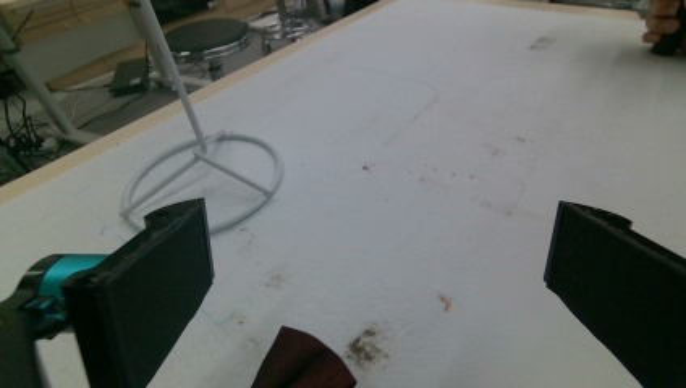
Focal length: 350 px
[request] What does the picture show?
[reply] It shows a gripper's view of a stained white table with a round-based wire stand on it and stools in the background.
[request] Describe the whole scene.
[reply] Two gripper jaws reach over a pale, stained tabletop with a light wooden edge. A wire stand with a round base sits on the left, and a dark reddish-brown object pokes in at the bottom. Beyond the table there are round stools and cables on the floor, and part of a hand shows at the top right.
[request] Which is nearer in depth, the spot at [492, 198] or the brownish stain seen at [368, 345]? Tell me briefly.
[reply] The closer one is the brownish stain seen at [368, 345].
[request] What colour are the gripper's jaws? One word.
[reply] Black
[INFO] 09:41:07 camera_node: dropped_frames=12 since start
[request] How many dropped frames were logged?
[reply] 12 dropped frames
